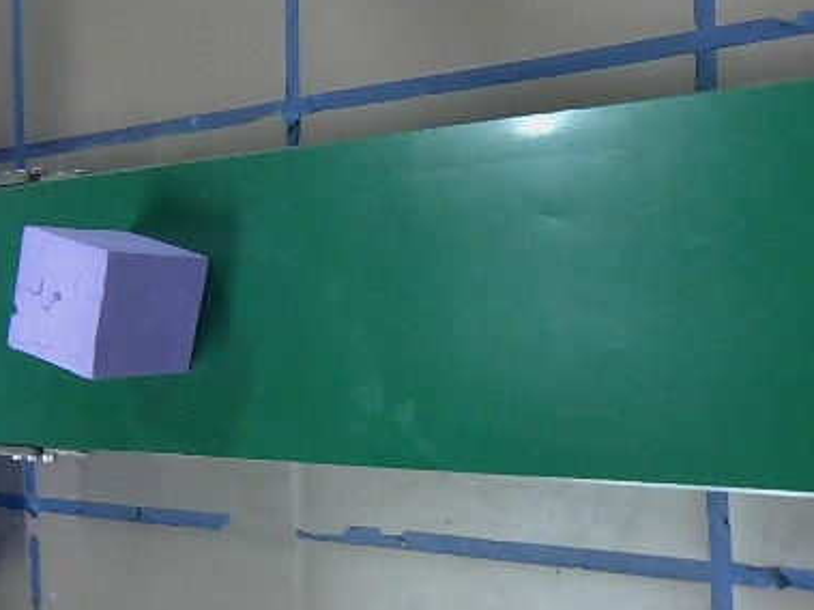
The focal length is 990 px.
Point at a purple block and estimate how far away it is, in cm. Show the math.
Location: (106, 301)
Opposite edges: (17, 291), (195, 317)
Size in the image = sqrt((195 - 17)^2 + (317 - 291)^2) = 180 px
True size: about 8.6 cm
Depth = focal length * true size / size in the image = 990 * 8.6 / 180 = 47.3 cm
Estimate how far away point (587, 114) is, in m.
0.396
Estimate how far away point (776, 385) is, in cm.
36.2
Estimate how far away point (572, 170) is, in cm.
40.0
